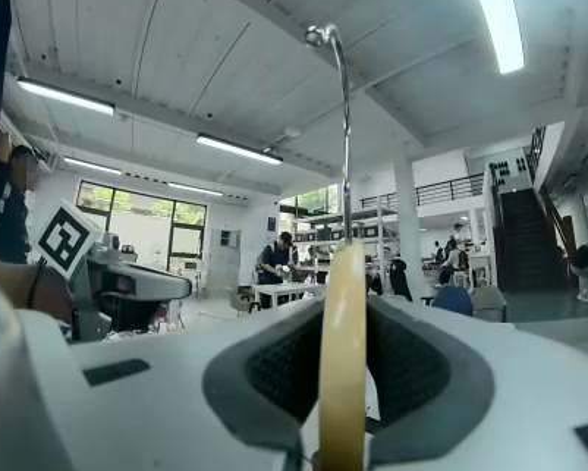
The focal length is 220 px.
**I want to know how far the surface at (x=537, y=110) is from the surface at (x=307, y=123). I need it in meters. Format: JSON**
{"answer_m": 2.906}

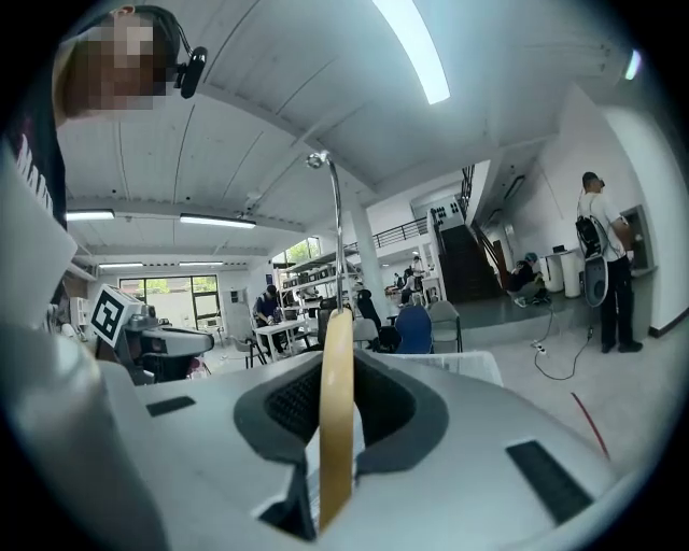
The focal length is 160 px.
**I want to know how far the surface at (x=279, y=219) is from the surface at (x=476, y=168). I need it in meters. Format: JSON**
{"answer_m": 4.062}

